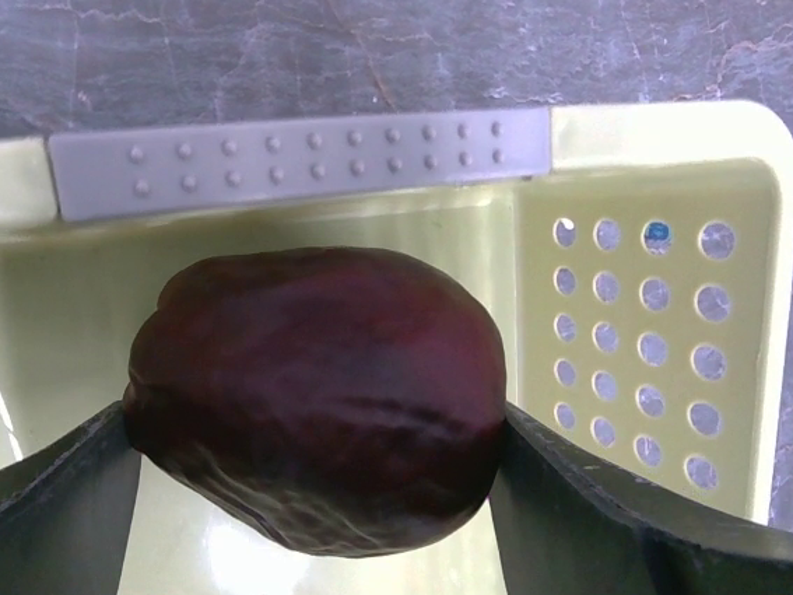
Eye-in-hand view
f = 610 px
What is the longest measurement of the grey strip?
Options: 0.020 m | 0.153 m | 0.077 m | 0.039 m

0.077 m

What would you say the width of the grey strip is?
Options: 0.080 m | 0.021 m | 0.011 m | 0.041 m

0.011 m

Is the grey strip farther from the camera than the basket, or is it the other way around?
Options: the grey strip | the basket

the basket

